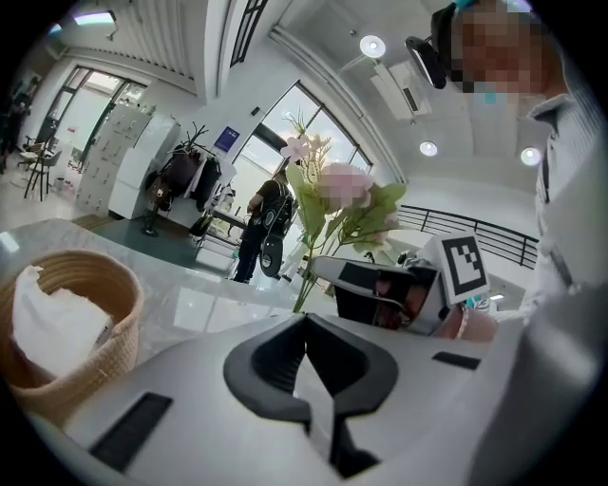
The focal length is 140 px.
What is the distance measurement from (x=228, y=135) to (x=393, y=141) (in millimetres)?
5420

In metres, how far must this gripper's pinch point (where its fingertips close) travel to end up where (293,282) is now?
3.326

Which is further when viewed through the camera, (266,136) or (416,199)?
(416,199)

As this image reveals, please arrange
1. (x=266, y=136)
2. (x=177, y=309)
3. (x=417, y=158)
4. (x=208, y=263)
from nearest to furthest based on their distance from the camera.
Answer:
(x=177, y=309)
(x=208, y=263)
(x=266, y=136)
(x=417, y=158)

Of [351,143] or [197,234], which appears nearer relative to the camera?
[197,234]

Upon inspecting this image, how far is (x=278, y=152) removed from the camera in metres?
3.078

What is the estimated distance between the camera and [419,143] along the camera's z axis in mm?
3632

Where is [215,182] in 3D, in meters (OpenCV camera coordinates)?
(-1.551, -1.040, 2.177)

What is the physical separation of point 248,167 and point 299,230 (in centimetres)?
200.3

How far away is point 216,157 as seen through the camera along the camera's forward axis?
2094mm

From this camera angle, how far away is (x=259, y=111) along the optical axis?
2.297m

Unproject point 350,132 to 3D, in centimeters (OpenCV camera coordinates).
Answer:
(142.0, -339.8, 370.2)

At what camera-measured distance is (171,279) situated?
0.919 feet

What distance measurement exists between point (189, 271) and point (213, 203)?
7.497 ft

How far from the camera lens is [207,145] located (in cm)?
205.1

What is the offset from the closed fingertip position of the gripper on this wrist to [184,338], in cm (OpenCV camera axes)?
(-20.9, 11.0, 6.4)

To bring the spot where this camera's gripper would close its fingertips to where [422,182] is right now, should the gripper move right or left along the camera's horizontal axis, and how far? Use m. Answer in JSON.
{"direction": "right", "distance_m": 4.295}

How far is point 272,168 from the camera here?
3.158m

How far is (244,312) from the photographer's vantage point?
340 mm

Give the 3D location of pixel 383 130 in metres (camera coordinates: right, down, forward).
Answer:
(2.700, -3.816, 3.807)

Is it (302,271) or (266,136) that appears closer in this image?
(266,136)

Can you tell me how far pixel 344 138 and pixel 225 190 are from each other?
3.811 m

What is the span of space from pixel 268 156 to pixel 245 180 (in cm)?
80.4

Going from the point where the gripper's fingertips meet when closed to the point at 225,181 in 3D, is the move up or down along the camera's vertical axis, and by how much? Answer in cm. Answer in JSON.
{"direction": "up", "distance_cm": 114.7}

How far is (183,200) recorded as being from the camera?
208.0 centimetres

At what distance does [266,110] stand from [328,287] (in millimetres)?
4500

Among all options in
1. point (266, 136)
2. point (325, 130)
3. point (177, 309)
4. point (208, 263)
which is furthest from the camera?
point (325, 130)
